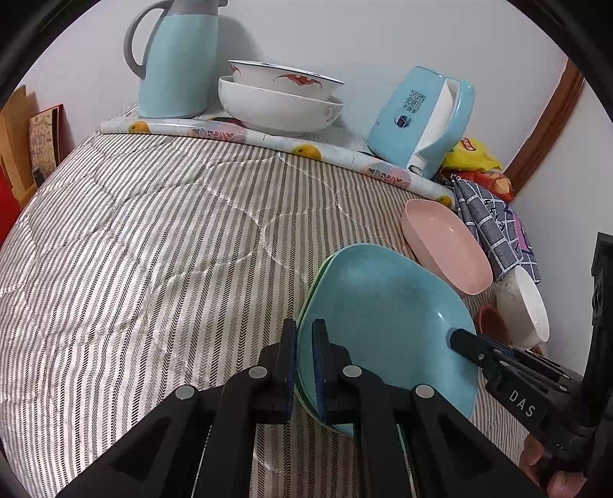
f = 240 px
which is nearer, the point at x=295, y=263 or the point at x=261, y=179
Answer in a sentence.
The point at x=295, y=263 is nearer the lens.

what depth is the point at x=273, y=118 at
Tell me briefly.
Depth: 25.1 cm.

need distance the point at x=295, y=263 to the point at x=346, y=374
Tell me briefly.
13.1 cm or so.

